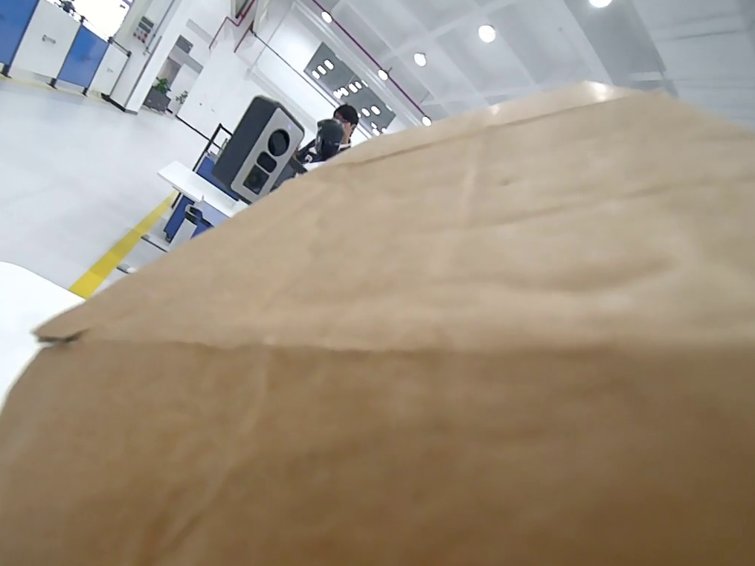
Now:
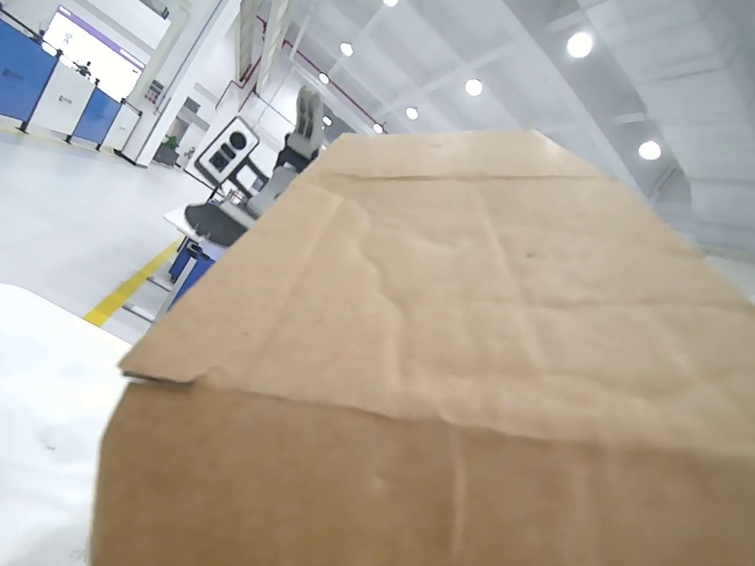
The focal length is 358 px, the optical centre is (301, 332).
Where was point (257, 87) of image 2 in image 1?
[254, 25]
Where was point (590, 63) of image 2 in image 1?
[610, 14]
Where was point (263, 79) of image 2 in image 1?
[261, 17]
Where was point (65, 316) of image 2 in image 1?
[64, 292]
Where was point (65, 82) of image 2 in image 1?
[48, 19]
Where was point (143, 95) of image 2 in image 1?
[131, 33]
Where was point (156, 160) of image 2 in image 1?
[146, 105]
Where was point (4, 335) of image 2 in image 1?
[2, 316]
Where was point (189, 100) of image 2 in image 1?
[181, 39]
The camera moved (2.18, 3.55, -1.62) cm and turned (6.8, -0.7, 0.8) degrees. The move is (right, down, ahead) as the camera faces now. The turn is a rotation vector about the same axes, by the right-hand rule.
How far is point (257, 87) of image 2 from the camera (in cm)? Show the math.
In image 1: (254, 25)
Lens distortion: too large to triangulate
Estimated depth ≈ 599.2 cm
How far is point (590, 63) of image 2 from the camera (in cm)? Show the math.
In image 1: (610, 14)
Lens distortion: too large to triangulate
Estimated depth ≈ 344.1 cm
